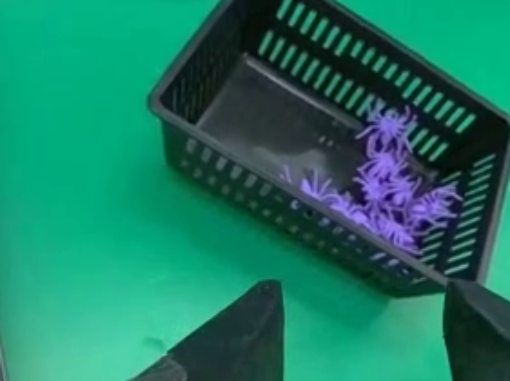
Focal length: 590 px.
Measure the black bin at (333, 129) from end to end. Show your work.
True size ≈ 15.3 cm
Edge pixels: (187, 43), (494, 236)
Size in pixels = √((494 − 187)² + (236 − 43)²) = 363 px
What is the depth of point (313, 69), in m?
0.303
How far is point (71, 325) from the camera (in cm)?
21.6
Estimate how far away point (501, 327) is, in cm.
8.3
